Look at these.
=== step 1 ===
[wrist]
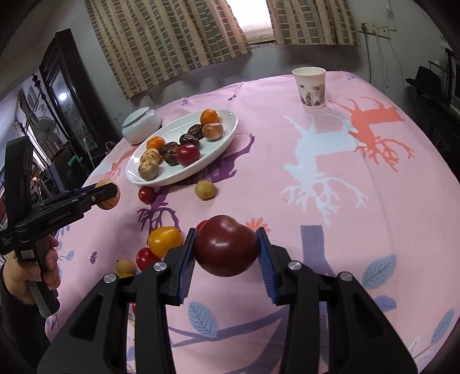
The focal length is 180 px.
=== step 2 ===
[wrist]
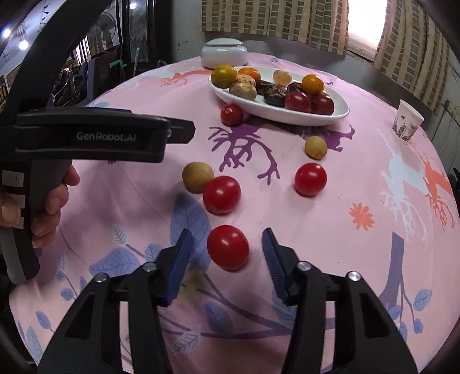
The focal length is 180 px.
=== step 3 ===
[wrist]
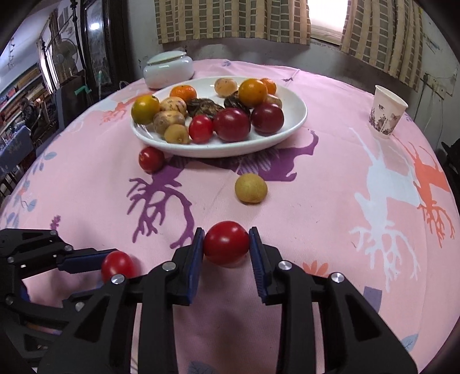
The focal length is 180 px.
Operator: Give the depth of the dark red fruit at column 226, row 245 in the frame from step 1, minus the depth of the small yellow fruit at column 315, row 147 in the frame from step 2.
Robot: -8.1 centimeters.
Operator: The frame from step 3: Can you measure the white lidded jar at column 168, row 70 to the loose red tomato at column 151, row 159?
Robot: Approximately 30.4 centimeters.
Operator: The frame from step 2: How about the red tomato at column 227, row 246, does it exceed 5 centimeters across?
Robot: No.
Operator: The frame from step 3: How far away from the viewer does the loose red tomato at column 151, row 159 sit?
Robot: Approximately 17.7 centimeters.
